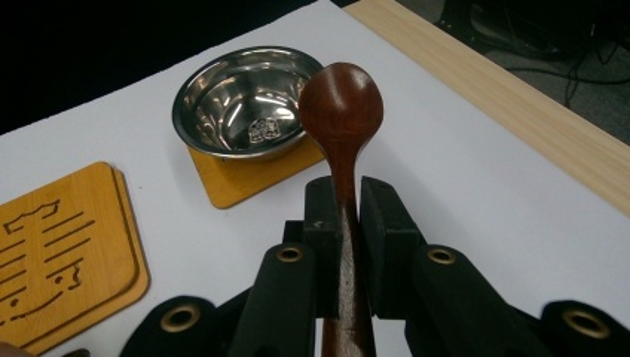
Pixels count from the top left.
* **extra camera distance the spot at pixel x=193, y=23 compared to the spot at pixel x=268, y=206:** 7.1in
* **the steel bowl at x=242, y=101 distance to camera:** 12.6in
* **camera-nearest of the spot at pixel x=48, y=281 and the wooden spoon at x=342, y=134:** The wooden spoon at x=342, y=134
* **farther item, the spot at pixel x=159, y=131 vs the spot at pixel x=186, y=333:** The spot at pixel x=159, y=131
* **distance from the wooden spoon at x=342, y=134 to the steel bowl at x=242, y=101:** 8.6in
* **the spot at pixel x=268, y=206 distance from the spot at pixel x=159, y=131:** 6.1in
